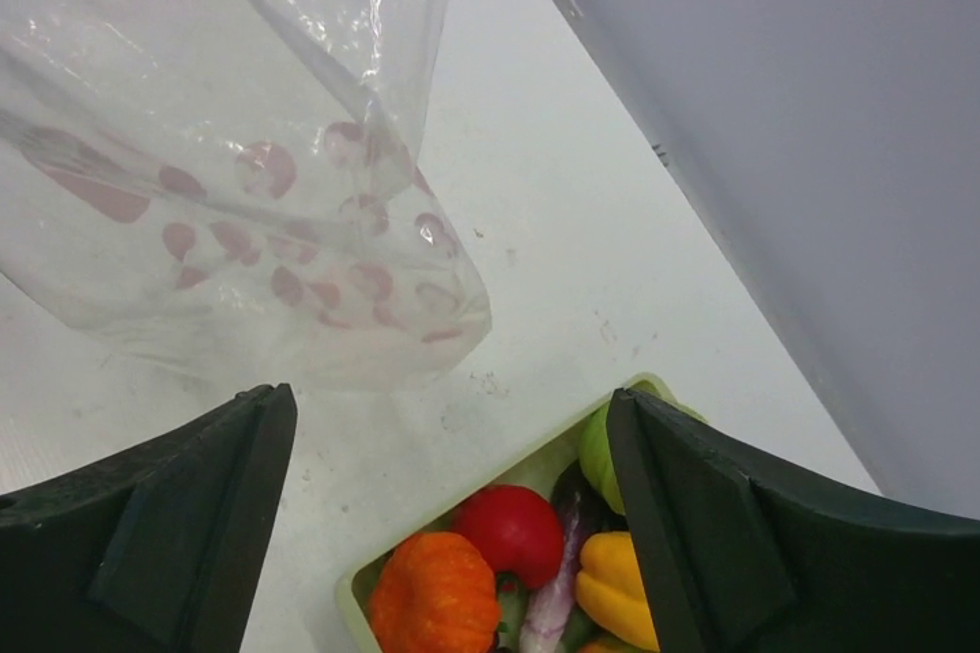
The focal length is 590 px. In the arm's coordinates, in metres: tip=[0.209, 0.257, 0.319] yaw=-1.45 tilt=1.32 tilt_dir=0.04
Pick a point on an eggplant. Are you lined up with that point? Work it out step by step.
Eggplant: at (583, 510)
Where the gripper would land, going straight down: (315, 529)
Gap right in the picture ≈ 0.191 m
Gap up in the picture ≈ 0.015 m
Picture right, in the arm's axes = (cos(yaw), sin(yaw)) = (cos(-1.45), sin(-1.45)) = (0.121, -0.993)
Picture up, in the arm's axes = (-sin(yaw), cos(yaw)) = (0.993, 0.121)
Move = gap right · picture right + gap up · picture up = 0.191 · (0.121, -0.993) + 0.015 · (0.993, 0.121) = (0.038, -0.188) m
Goal = tip + move = (0.209, 0.257) + (0.038, -0.188) = (0.247, 0.069) m
Distance to move = √(0.038² + (-0.188)²) = 0.192 m
Lined up (within 0.02 m)? 0.192 ≥ 0.02, so no
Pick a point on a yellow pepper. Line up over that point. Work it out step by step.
Yellow pepper: at (607, 591)
Where the gripper would land, going straight down: (315, 529)
Gap right in the picture ≈ 0.187 m
Gap up in the picture ≈ -0.041 m
Picture right, in the arm's axes = (cos(yaw), sin(yaw)) = (cos(-1.45), sin(-1.45)) = (0.121, -0.993)
Picture up, in the arm's axes = (-sin(yaw), cos(yaw)) = (0.993, 0.121)
Move = gap right · picture right + gap up · picture up = 0.187 · (0.121, -0.993) + (-0.041) · (0.993, 0.121) = (-0.018, -0.191) m
Goal = tip + move = (0.209, 0.257) + (-0.018, -0.191) = (0.191, 0.066) m
Distance to move = √((-0.018)² + (-0.191)²) = 0.192 m
Lined up before moving (within 0.02 m)? 0.192 ≥ 0.02, so no
